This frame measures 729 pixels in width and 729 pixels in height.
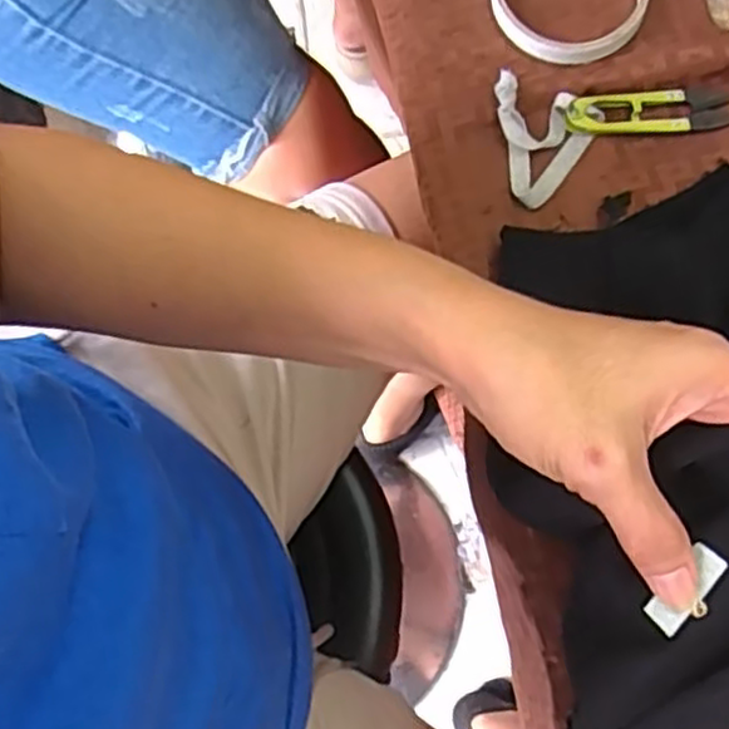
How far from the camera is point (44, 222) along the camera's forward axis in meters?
0.336

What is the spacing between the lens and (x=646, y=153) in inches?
17.06

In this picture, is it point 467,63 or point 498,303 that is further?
point 467,63

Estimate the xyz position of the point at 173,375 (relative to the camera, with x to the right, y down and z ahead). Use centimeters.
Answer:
(-11.1, 0.7, 51.3)

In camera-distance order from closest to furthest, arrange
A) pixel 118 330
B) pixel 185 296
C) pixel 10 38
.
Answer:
pixel 185 296 → pixel 118 330 → pixel 10 38

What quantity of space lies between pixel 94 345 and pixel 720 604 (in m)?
0.368

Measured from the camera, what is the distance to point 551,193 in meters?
0.426

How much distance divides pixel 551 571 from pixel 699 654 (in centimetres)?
13.7

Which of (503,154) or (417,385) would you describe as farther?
(417,385)

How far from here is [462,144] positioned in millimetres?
438

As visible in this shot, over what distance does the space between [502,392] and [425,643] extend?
2.716ft

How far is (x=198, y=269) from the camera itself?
0.314 metres

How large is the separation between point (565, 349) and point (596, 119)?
218 millimetres

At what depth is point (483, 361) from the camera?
0.266 m

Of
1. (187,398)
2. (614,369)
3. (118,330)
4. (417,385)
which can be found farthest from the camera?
(417,385)

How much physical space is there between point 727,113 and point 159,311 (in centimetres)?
31.8

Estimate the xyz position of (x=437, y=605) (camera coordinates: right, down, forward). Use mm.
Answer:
(92, 299, 1024)

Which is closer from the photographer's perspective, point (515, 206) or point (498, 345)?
point (498, 345)

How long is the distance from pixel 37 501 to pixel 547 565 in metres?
0.237

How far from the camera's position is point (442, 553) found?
1.039m

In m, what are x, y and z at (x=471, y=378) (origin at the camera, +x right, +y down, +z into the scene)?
(0.035, 0.005, 0.271)

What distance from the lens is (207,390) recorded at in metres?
0.523

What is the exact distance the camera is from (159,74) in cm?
66.0
